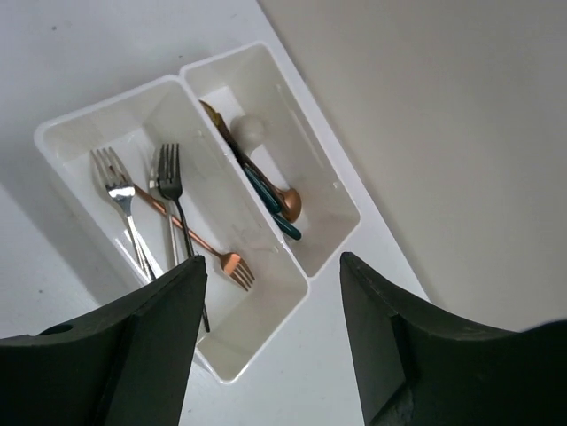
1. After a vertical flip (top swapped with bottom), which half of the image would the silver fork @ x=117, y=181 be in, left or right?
Left.
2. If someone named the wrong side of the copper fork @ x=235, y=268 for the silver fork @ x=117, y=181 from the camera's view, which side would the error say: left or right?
Right.
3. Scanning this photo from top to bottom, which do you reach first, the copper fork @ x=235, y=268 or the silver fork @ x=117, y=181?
The silver fork.
